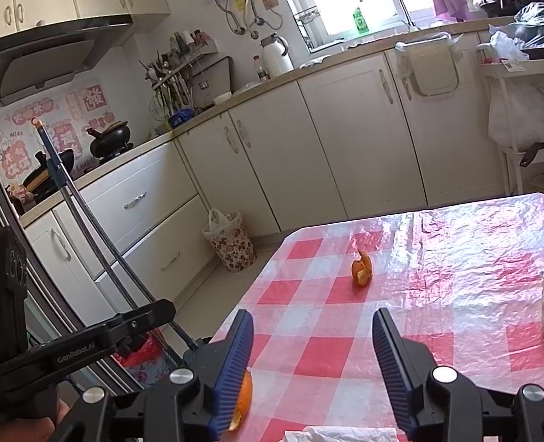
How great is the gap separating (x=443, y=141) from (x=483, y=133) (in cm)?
16.6

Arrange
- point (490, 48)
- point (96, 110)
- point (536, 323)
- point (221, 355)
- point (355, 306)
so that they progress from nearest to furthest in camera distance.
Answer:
point (221, 355)
point (536, 323)
point (355, 306)
point (490, 48)
point (96, 110)

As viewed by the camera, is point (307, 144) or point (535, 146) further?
point (307, 144)

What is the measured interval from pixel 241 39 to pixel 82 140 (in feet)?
3.789

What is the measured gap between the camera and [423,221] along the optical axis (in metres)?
0.461

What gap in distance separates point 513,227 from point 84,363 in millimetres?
492

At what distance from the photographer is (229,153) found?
4.890ft

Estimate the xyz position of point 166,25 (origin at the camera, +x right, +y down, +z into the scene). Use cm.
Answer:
(-80.5, -140.5, 179.4)

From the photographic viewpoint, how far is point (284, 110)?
1267mm

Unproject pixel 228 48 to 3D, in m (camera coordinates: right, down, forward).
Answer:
(-0.308, -1.102, 1.740)

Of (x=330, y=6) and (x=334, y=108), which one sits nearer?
(x=334, y=108)

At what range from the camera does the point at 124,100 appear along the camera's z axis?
1895 millimetres

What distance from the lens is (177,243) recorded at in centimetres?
151.2

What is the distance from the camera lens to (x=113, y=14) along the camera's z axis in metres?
1.263

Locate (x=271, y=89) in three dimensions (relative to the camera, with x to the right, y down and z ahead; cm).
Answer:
(-1.5, -56.6, 123.9)

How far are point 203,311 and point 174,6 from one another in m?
2.006

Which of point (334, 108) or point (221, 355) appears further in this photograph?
point (334, 108)

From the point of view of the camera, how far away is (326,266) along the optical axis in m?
0.469

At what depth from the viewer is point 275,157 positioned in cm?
140.4

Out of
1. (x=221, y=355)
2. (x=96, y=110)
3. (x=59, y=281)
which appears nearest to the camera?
(x=221, y=355)

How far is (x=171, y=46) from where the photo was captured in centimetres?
182.6

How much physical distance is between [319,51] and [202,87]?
29.86 inches

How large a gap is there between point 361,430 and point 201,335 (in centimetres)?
111.8
